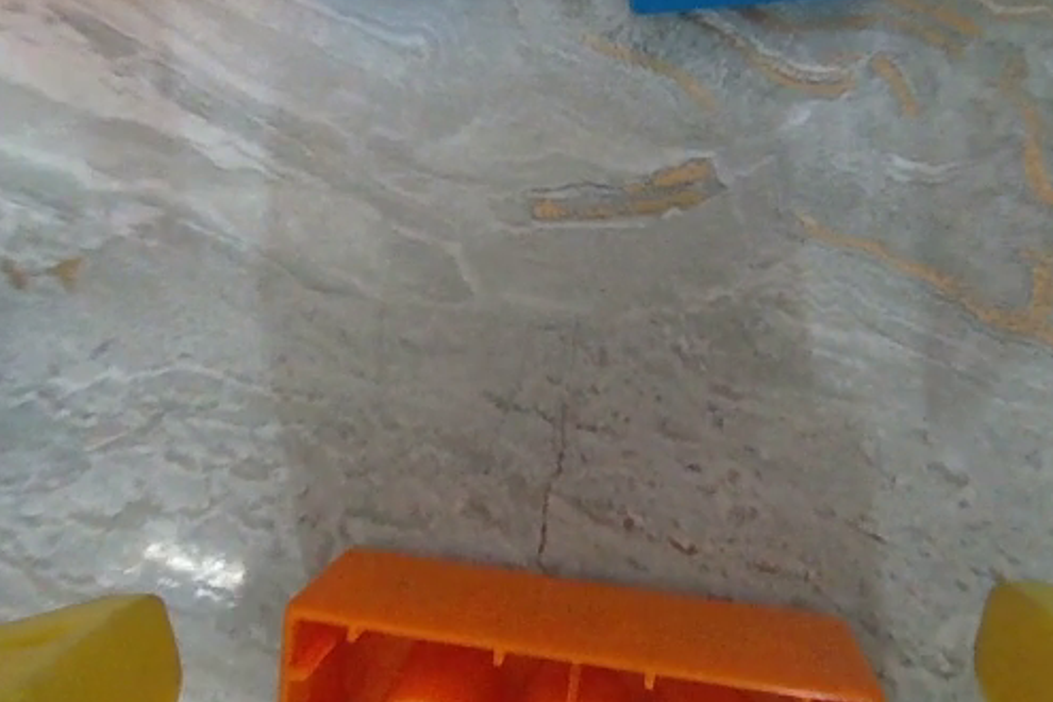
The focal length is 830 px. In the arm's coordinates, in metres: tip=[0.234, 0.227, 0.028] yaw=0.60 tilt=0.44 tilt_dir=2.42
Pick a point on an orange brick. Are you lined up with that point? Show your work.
Orange brick: pixel (577, 666)
Spot straight below the gripper: (578, 630)
Offset right in the picture ≈ 0.000 m
Offset up in the picture ≈ -0.004 m
Picture right, in the arm's axes = (cos(yaw), sin(yaw)) = (cos(0.60), sin(0.60)) = (0.825, 0.565)
Picture up, in the arm's axes = (-sin(yaw), cos(yaw)) = (-0.565, 0.825)
Move = offset right × picture right + offset up × picture up = 0.000 × (0.825, 0.565) + (-0.004) × (-0.565, 0.825) = (0.002, -0.003) m
New position = tip + move = (0.234, 0.227) + (0.002, -0.003) = (0.236, 0.224) m
Length of the move = √(0.002² + (-0.003)²) = 0.004 m
Lined up (within 0.02 m)? 0.004 < 0.02, so yes
